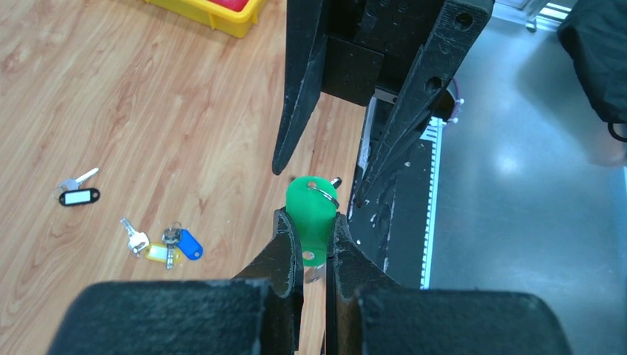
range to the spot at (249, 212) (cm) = 45.2
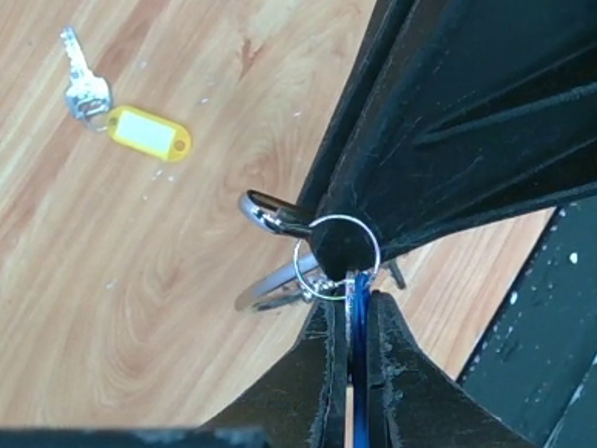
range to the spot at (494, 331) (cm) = 38.5
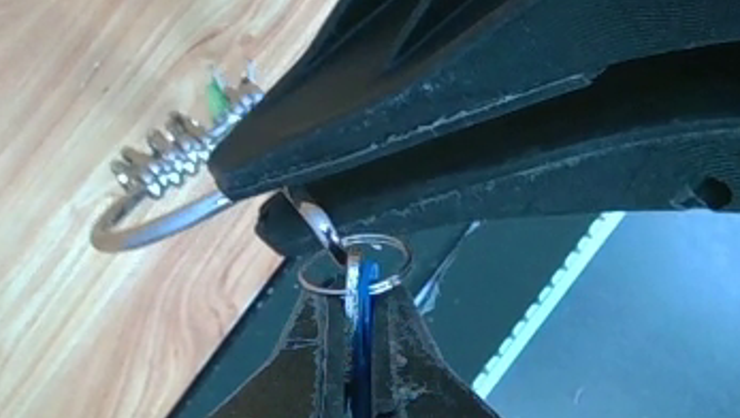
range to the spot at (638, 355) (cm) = 49.8
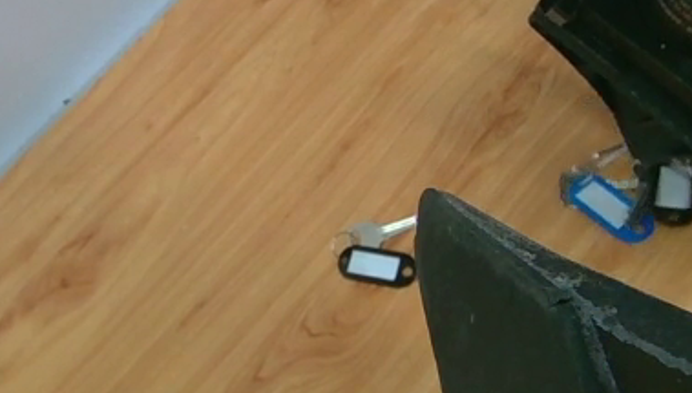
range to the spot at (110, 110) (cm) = 65.2
